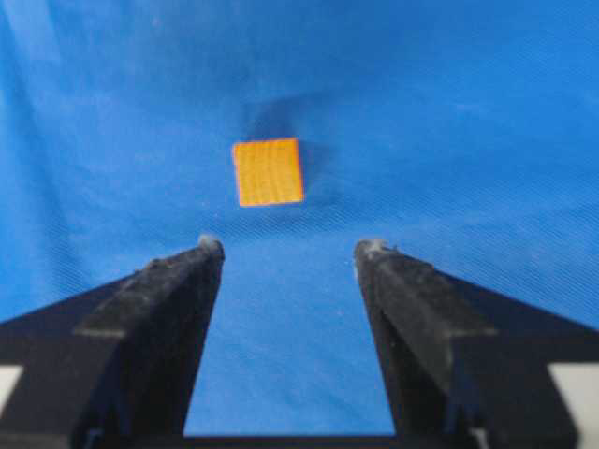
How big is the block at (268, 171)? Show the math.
Actual span: about 2.5 cm
Edge pixels: (236, 175), (300, 169)
Span in pixels = sqrt((300 - 236)^2 + (175 - 169)^2) = 64 px
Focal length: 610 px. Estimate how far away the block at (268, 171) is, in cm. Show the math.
Depth = focal length * actual span / span in pixels = 610 * 2.5 / 64 = 23.8 cm
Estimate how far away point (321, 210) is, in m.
0.27
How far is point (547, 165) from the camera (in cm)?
26.0
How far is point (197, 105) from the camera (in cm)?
26.3
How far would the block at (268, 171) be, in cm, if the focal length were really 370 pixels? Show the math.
Depth = focal length * actual span / span in pixels = 370 * 2.5 / 64 = 14.5 cm
